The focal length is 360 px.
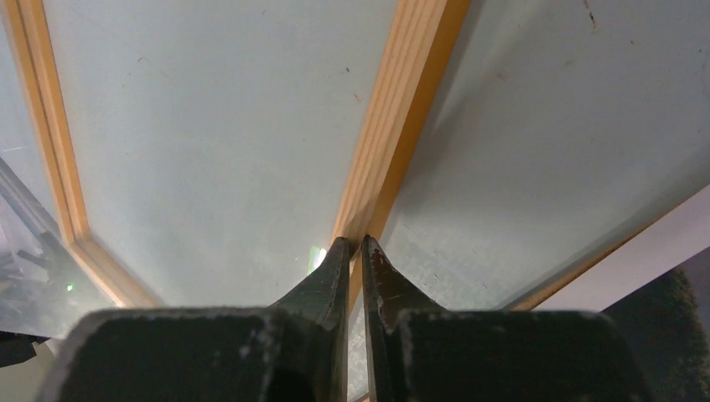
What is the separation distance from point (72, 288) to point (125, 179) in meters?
0.28

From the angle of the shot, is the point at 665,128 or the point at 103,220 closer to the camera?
the point at 665,128

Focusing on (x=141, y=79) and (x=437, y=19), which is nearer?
(x=437, y=19)

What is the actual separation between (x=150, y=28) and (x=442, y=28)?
0.18 metres

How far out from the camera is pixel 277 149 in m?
0.18

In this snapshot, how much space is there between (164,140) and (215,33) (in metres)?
0.09

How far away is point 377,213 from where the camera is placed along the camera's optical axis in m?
0.15

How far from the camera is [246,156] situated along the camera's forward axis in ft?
0.65

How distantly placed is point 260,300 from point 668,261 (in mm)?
212

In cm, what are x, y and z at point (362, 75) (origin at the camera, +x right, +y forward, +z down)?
(0.3, 14.1, -4.9)

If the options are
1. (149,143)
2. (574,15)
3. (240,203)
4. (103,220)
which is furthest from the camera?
(103,220)

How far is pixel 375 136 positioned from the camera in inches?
5.26

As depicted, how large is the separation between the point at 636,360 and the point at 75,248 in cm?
47.9

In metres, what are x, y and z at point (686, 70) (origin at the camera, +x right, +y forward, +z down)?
(0.083, 0.089, -0.033)

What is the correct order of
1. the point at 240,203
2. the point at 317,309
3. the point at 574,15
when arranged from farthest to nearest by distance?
the point at 240,203 > the point at 574,15 > the point at 317,309

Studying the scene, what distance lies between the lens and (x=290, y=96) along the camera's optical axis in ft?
0.54

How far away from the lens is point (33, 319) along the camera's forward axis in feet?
1.40

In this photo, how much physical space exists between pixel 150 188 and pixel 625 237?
0.961ft

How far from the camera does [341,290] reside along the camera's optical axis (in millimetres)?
93

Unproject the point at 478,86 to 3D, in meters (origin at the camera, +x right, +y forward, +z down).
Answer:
(0.041, 0.118, -0.038)

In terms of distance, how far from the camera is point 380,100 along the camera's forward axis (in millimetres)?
128

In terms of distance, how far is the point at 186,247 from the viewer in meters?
0.27

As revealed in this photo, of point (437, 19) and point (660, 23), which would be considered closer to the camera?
point (660, 23)
